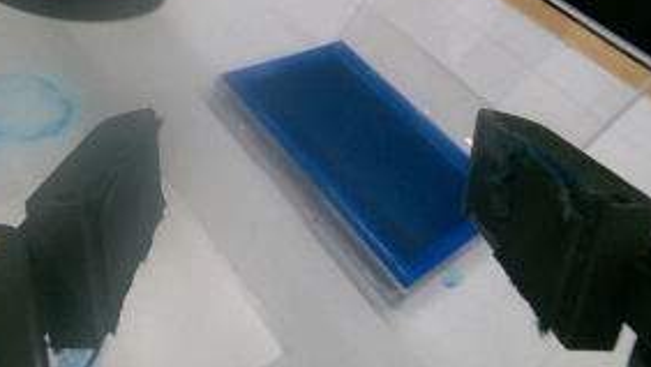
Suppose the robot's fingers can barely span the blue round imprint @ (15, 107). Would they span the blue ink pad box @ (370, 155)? no
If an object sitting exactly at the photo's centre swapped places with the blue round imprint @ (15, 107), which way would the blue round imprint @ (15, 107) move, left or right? right
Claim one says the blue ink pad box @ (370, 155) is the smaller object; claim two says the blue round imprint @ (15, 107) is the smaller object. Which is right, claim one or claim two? claim two
